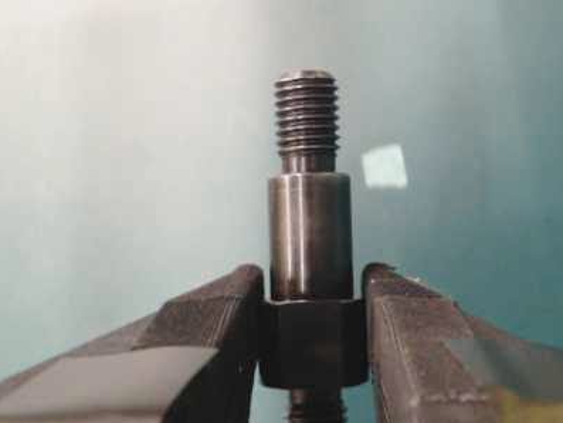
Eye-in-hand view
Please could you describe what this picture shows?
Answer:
The picture shows a dark, upright metal part with a threaded end between two dark gripper jaws, against a blurry pale and teal background with a small light square patch.
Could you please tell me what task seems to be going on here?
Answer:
A gripper appears to be holding a metal part between its two jaws.
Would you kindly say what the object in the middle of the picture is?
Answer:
It is a dark metal threaded fastener, with a smooth cylindrical section and a wider hex-like section.
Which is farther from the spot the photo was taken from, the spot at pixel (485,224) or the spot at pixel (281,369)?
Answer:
spot at pixel (485,224)
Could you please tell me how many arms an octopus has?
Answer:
Eight arms
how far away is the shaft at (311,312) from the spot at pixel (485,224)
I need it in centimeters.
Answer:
10.6
